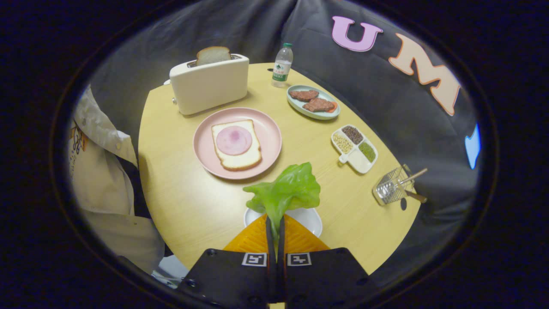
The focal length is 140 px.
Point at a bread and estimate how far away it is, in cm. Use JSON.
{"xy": [239, 162], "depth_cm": 27.3}
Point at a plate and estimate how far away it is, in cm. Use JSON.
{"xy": [267, 130], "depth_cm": 34.0}
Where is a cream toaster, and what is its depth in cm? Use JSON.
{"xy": [208, 85], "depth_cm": 27.5}
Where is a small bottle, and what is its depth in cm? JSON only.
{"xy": [285, 56], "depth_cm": 35.3}
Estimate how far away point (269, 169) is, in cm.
30.8
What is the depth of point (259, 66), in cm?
61.2
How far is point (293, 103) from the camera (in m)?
0.41
